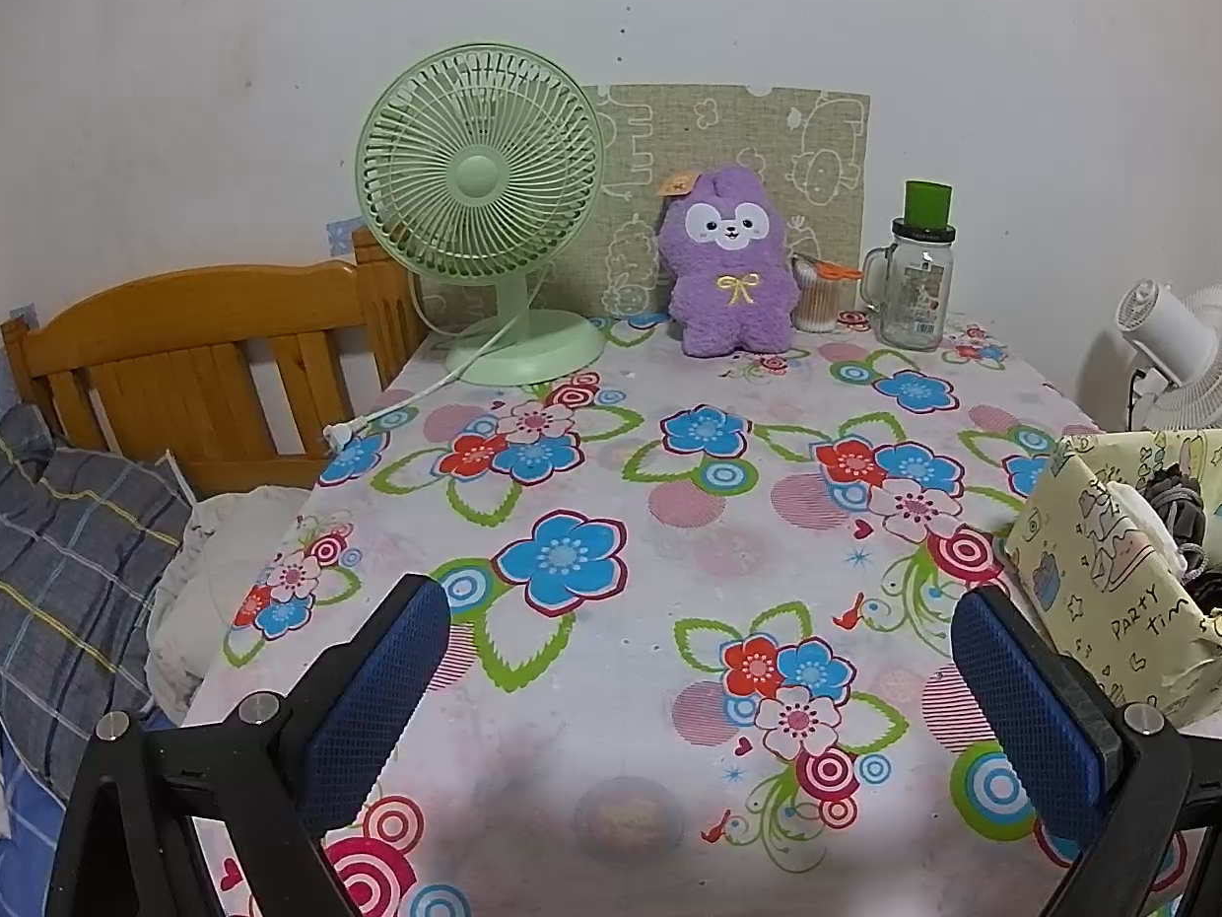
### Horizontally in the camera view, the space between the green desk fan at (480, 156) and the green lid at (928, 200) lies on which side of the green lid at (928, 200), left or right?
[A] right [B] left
[B]

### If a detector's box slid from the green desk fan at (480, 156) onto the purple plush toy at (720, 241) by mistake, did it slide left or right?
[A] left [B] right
[B]

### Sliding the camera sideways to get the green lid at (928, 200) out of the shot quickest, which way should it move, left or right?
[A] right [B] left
[B]

